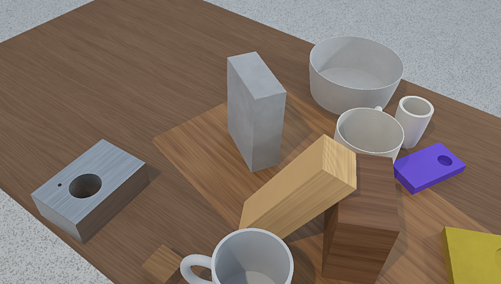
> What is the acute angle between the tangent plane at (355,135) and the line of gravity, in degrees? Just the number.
1
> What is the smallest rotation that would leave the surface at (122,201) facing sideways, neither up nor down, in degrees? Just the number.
0
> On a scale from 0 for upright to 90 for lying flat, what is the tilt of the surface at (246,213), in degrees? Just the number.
31
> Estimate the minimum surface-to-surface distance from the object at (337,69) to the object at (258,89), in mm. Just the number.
107
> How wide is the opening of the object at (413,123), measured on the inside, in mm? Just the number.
38
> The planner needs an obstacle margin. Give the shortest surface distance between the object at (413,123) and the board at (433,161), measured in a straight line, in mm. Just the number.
15
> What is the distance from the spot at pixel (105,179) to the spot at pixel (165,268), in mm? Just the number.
134
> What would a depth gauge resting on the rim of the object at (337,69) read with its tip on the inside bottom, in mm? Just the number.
56
